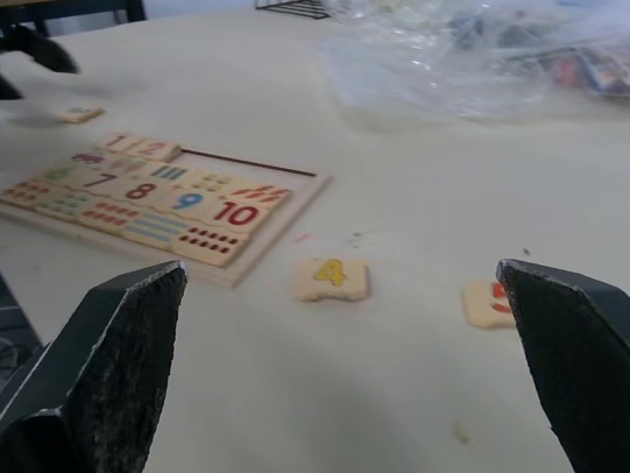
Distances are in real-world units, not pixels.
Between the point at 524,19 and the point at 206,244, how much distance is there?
0.475m

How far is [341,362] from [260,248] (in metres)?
0.088

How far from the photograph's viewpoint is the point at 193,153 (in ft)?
1.163

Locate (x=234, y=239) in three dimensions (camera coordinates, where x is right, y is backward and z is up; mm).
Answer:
(-44, -248, -2)

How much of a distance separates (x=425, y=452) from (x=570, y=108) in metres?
0.350

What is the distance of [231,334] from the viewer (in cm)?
19.7

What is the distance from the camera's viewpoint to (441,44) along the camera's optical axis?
0.535 m

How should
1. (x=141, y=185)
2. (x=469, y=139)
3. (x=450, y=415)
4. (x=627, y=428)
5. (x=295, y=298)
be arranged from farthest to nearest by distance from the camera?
(x=469, y=139) → (x=141, y=185) → (x=295, y=298) → (x=450, y=415) → (x=627, y=428)

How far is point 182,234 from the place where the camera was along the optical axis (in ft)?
0.829

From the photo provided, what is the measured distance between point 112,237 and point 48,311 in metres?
0.060

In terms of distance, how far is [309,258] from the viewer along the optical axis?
0.795 feet

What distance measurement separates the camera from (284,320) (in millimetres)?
203

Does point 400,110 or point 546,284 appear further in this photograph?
point 400,110

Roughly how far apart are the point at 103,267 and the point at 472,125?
0.302 metres

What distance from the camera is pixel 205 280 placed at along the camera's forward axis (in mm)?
227

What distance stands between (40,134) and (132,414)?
0.404 meters

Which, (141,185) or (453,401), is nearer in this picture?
(453,401)

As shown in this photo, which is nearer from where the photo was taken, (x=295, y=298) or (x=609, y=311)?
(x=609, y=311)

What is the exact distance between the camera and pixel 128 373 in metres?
0.069

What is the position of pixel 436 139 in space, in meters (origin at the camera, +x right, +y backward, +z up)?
(0.096, -0.363, 0.076)

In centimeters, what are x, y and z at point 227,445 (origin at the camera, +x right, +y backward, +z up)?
(-3.0, -15.2, -7.2)

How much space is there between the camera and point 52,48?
1.471 feet

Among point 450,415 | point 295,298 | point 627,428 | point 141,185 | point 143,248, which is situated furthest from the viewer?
point 141,185
